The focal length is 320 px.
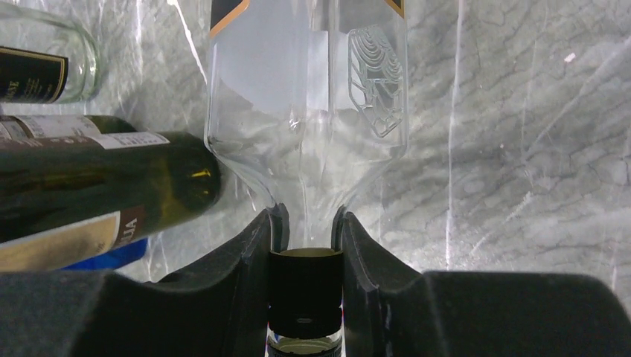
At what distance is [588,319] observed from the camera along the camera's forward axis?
30 millimetres

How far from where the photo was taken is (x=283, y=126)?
13.2 cm

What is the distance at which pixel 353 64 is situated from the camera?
0.14 metres

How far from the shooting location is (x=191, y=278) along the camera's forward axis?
7.2cm

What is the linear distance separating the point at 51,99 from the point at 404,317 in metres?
0.37

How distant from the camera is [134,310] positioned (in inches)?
1.66

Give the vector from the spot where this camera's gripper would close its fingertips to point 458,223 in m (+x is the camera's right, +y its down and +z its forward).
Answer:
(0.084, 0.008, 0.034)

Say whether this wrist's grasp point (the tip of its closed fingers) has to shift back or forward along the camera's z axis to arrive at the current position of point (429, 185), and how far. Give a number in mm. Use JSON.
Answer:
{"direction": "forward", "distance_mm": 38}

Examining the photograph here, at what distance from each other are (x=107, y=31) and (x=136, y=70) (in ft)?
0.17

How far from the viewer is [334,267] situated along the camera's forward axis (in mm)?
117

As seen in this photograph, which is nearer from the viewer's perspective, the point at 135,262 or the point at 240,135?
the point at 240,135

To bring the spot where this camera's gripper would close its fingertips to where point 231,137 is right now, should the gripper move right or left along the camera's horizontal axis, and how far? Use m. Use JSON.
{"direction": "left", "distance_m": 0.030}

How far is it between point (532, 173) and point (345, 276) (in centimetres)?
11.5

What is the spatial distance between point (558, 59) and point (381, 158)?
9.8cm

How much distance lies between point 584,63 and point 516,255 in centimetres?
9.9

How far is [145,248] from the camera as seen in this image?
1.070 feet

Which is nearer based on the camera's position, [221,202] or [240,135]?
[240,135]

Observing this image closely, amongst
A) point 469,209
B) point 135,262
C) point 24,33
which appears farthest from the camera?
point 135,262

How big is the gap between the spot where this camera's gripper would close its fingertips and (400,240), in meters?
0.08

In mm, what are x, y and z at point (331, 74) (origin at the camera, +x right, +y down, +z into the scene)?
(4, -42, 133)

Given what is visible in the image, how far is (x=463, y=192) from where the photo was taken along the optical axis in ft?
0.59

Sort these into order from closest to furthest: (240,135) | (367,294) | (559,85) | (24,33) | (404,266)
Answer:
1. (367,294)
2. (404,266)
3. (240,135)
4. (559,85)
5. (24,33)

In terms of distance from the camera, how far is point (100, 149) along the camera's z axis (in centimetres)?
18.6

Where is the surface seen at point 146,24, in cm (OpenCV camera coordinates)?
(-14.9, -12.9, 27.2)

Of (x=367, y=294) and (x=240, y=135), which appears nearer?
(x=367, y=294)

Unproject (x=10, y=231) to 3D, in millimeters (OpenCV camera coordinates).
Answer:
(-137, 24, 141)
